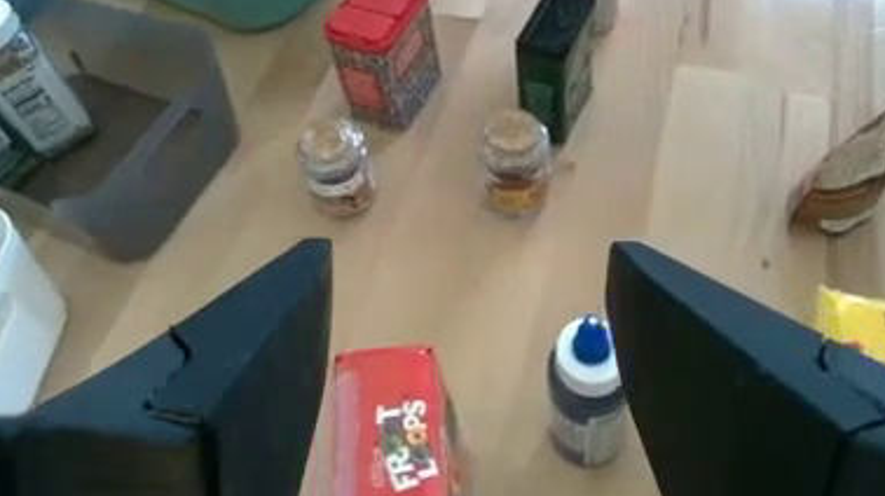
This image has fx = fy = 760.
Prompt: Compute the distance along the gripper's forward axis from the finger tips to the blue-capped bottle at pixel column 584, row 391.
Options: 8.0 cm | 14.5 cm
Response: 14.5 cm

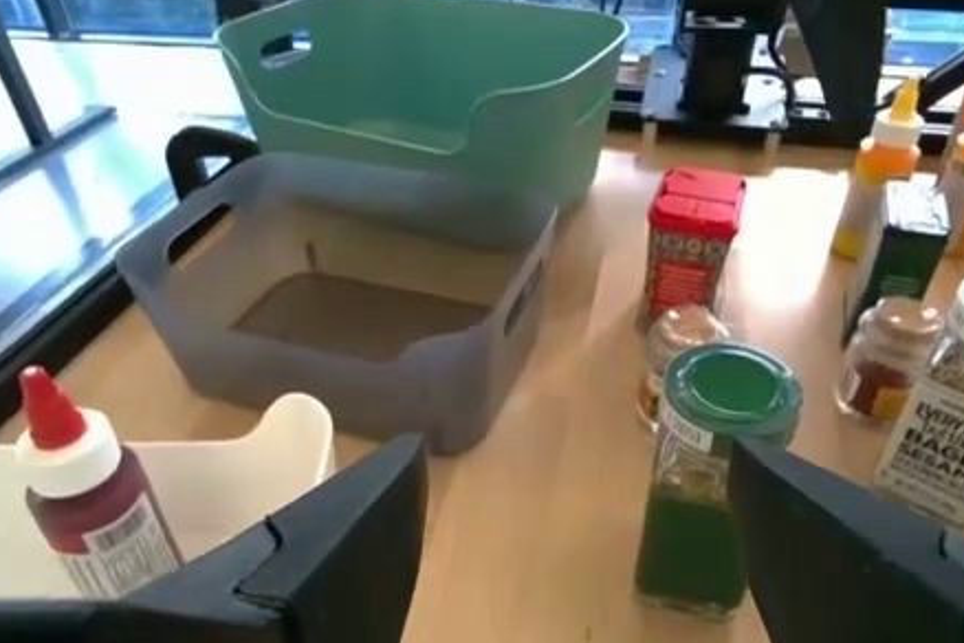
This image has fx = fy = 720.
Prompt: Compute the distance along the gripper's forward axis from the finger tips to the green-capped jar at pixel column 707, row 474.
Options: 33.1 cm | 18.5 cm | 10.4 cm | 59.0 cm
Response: 10.4 cm

